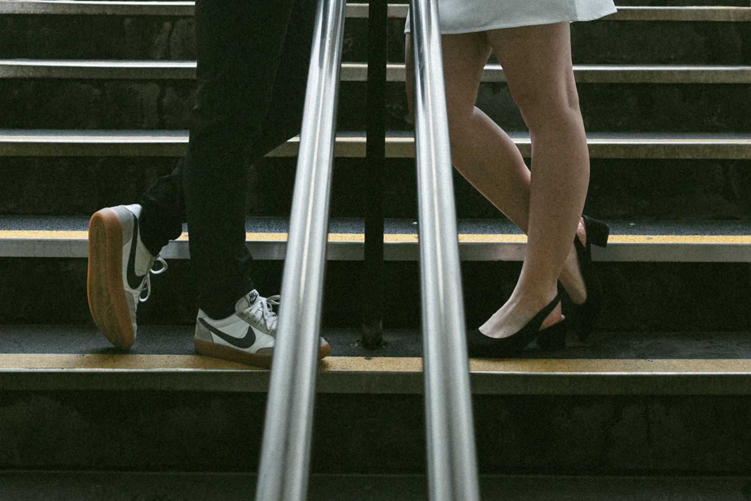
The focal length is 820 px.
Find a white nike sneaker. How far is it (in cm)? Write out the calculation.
Location: (118, 271)
Edges: (118, 346), (119, 205)
Apparent size = √((119 - 118)² + (346 - 205)²) = 141 px
Actual size ≈ 26.7 cm
Depth = focal length · actual size / apparent size = 820 · 26.7 / 141 = 155.3 cm
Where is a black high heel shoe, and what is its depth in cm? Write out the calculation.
Location: (589, 277)
Edges: (584, 340), (593, 219)
Apparent size = √((593 - 584)² + (340 - 219)²) = 121 px
Actual size ≈ 24.6 cm
Depth = focal length · actual size / apparent size = 820 · 24.6 / 121 = 166.7 cm
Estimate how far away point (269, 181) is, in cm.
199.2
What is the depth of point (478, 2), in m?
1.465
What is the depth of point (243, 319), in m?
1.538
